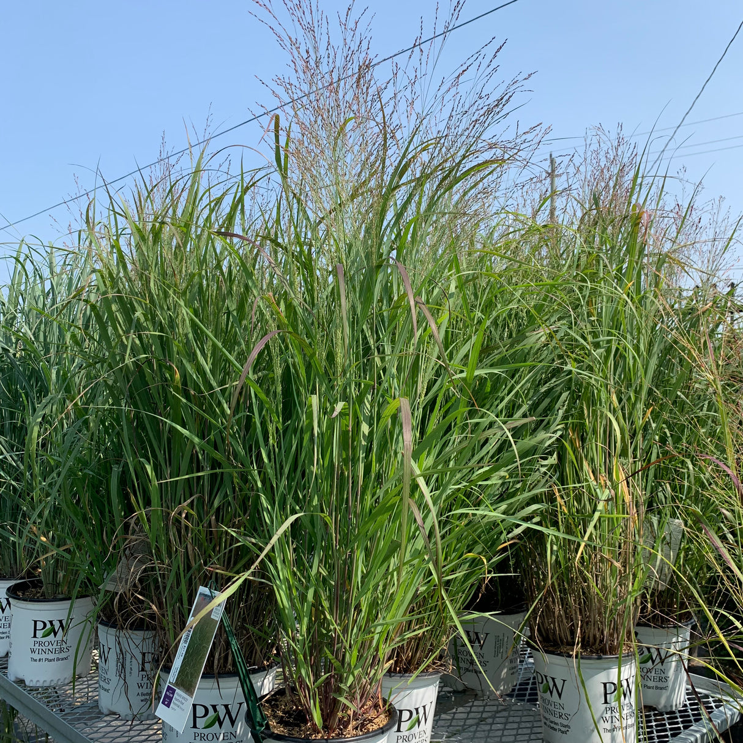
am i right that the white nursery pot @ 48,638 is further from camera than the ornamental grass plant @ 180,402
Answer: yes
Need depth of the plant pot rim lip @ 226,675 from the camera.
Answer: 1.54 m
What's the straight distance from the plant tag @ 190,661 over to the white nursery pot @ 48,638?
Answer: 0.58 m
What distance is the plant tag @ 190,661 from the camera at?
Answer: 1.43 m
